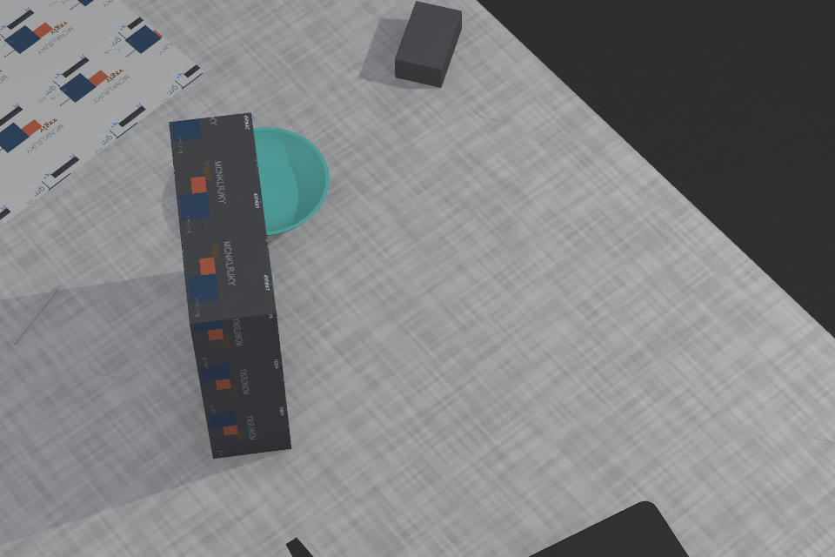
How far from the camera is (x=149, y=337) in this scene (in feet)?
5.628

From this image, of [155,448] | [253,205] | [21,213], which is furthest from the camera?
[21,213]

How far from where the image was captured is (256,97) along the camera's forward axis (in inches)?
72.23

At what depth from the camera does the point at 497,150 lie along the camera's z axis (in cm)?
180.6

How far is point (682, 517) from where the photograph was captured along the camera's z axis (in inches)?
64.28

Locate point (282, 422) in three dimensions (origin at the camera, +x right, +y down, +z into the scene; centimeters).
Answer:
(-9.7, 10.3, 162.8)

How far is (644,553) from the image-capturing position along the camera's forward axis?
160.5 centimetres

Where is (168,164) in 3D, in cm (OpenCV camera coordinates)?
(-19.7, -9.0, 180.0)

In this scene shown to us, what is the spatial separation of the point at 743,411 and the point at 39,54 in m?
0.643

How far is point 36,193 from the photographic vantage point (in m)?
1.786

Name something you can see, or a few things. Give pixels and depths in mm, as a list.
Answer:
- box (428, 44): 1830 mm

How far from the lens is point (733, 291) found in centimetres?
173.4

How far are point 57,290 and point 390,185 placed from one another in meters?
0.271

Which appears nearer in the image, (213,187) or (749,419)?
(213,187)

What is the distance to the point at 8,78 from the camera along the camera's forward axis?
72.68 inches

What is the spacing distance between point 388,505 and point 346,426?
2.81 inches

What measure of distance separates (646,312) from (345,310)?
22.8 centimetres
